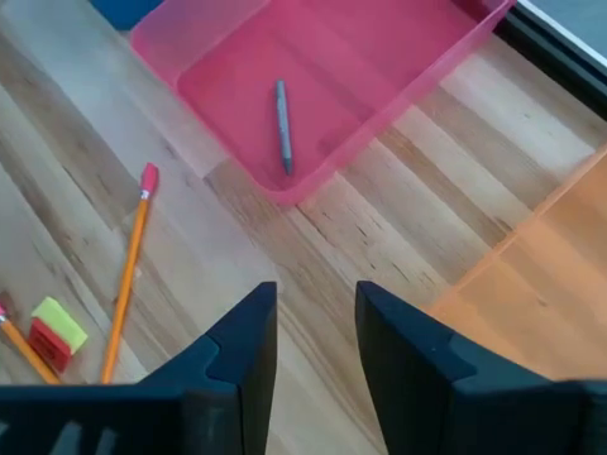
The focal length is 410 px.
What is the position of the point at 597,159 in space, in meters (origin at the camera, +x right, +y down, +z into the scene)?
(0.231, -0.053, 0.332)

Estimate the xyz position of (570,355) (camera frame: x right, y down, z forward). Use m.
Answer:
(0.194, 0.094, 0.305)

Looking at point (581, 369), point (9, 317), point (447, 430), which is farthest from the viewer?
point (9, 317)

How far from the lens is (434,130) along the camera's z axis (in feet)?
1.14

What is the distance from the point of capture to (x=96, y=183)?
35.6 cm

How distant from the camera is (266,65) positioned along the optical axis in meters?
0.37

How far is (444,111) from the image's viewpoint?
351mm

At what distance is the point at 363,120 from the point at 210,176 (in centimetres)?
13.9

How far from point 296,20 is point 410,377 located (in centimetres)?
37.3

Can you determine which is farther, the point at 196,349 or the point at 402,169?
the point at 402,169

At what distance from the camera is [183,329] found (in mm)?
319

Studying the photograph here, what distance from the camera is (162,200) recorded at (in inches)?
13.67

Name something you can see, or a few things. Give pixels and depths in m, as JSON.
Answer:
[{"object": "grey crayon", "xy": [282, 124], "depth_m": 0.350}]

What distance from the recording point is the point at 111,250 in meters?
0.34

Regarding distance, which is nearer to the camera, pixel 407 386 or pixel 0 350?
pixel 407 386

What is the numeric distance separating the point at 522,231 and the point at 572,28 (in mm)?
184

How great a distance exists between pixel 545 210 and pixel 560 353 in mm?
108

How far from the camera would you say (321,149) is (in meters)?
0.35
